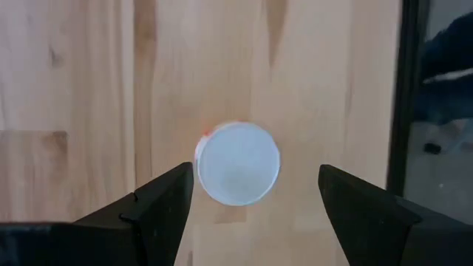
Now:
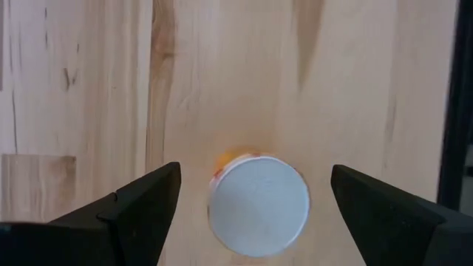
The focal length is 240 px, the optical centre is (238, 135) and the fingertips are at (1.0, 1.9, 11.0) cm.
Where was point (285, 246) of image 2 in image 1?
[262, 196]
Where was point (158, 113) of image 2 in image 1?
[144, 91]
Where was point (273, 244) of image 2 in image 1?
[251, 195]
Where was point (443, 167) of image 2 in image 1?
[391, 145]
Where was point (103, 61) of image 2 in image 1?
[89, 40]
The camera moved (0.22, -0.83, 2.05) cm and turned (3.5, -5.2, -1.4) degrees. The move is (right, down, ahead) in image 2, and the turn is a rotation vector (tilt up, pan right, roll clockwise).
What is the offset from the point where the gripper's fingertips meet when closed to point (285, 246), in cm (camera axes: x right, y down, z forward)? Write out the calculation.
In image 1: (262, 196)
Lens distortion: small
Corrected for the turn = (262, 196) rotated by (-3.5, 5.2, 1.4) degrees = (283, 214)
Disparity in y = 214 - 246 = -32 px
Pixels from centre = 214 - 135 = 79 px
Depth = (focal length * move down - pixels from centre * move ahead) / disparity = (240 * (-0.83) - 79 * 2.05) / (-32) = (-199.2 - 161.95) / (-32) = -361.15 / (-32) = 11.3 cm
Right of the camera = (x - centre x) * depth / focal length = (285 - 238) * 11.3 / 240 = 2.2 cm
Down from the camera = (y - centre y) * depth / focal length = (246 - 135) * 11.3 / 240 = 5.2 cm
Offset = (right, down, depth) - fingertips = (2.2, 5.2, 11.3) - (1.0, 1.9, 11.0) = (1.2, 3.3, 0.3) cm
Would closing now pinch that exact spot? no
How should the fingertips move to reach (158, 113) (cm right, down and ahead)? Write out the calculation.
In image 1: (144, 91)
Lens distortion: small
Corrected for the turn = (144, 91) rotated by (-3.5, 5.2, 1.4) degrees = (170, 105)
Disparity in x = 170 - 158 = 12 px
Pixels from centre = 170 - 238 = -68 px
Depth = (focal length * move right - pixels from centre * move ahead) / disparity = (240 * 0.22 - (-68) * 2.05) / 12 = (52.8 - (-139.4)) / 12 = 192.2 / 12 = 16.0 cm
Right of the camera = (x - centre x) * depth / focal length = (158 - 238) * 16.0 / 240 = -5.3 cm
Down from the camera = (y - centre y) * depth / focal length = (113 - 135) * 16.0 / 240 = -1.5 cm
Offset = (right, down, depth) - fingertips = (-5.3, -1.5, 16.0) - (1.0, 1.9, 11.0) = (-6.3, -3.4, 5.0) cm
Would closing now pinch that exact spot? no
